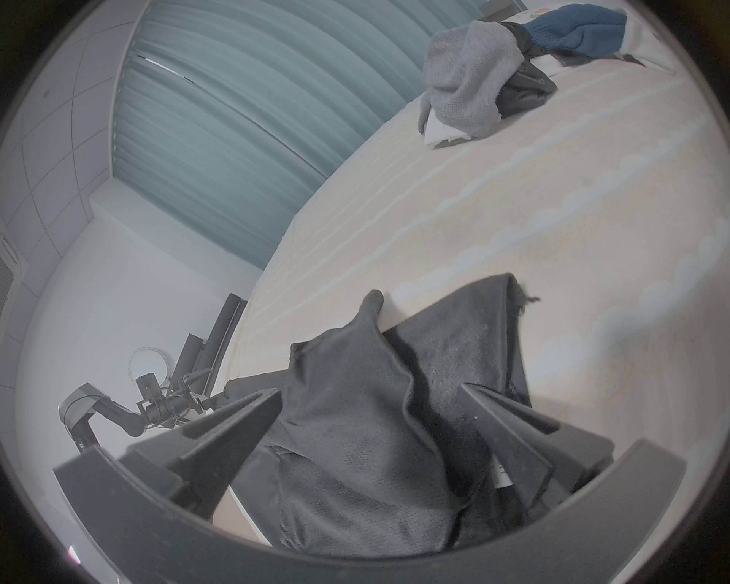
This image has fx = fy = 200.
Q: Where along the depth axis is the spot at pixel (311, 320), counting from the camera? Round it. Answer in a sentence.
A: It's roughly 26 centimeters from the lens.
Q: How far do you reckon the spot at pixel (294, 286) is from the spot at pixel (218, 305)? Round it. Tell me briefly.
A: Estimated: 210 centimeters.
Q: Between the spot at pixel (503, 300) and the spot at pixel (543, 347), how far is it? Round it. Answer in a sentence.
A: I'd say 3 centimeters.
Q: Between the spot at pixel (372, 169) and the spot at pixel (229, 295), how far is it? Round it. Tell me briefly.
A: Straight line: 219 centimeters.
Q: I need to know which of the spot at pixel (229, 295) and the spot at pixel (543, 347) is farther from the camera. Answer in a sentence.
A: That's the spot at pixel (229, 295).
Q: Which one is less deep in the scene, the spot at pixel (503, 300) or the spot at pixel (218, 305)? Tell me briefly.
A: the spot at pixel (503, 300)
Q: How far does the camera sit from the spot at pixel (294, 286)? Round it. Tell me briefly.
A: Maybe 41 centimeters.
